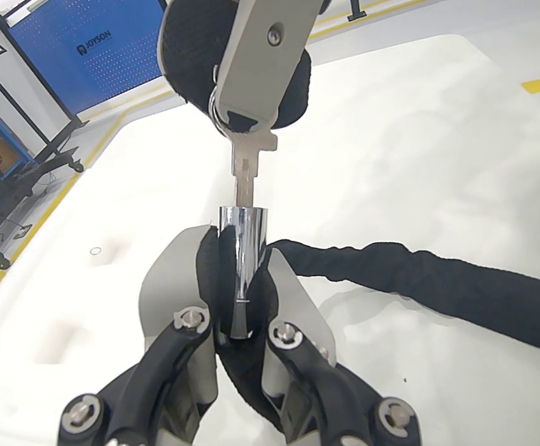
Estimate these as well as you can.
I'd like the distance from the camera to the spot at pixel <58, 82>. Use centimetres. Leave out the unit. 305.8
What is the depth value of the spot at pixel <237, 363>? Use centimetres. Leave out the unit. 10.4
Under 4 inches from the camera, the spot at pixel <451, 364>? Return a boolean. false
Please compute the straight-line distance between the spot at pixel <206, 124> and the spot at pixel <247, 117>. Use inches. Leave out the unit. 16.1
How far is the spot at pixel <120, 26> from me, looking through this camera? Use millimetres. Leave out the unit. 2716
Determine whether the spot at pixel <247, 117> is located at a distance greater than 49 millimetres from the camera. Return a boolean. true
